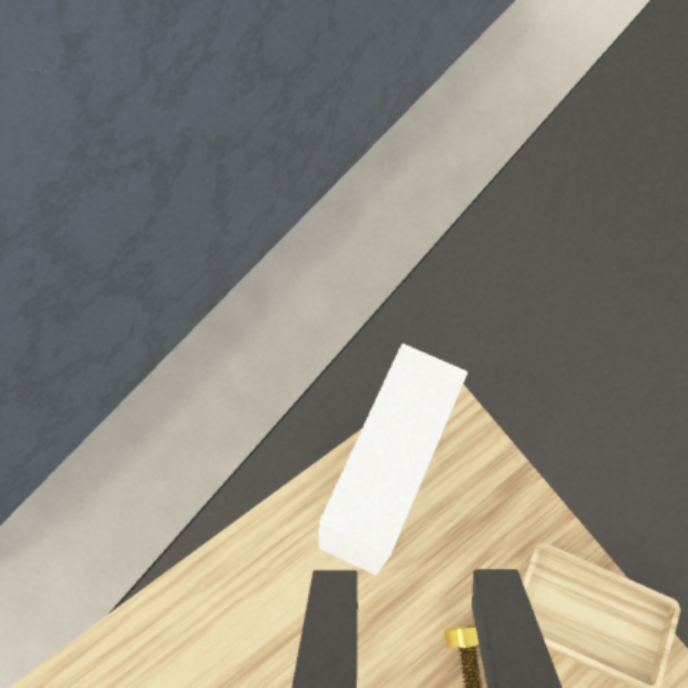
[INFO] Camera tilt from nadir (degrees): 22
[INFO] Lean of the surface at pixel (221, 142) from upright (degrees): 0
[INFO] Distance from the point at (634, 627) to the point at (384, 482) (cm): 17.6
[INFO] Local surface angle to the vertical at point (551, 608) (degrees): 90
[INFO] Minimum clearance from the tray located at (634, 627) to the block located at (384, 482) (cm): 7.3
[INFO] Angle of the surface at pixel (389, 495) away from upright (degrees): 90
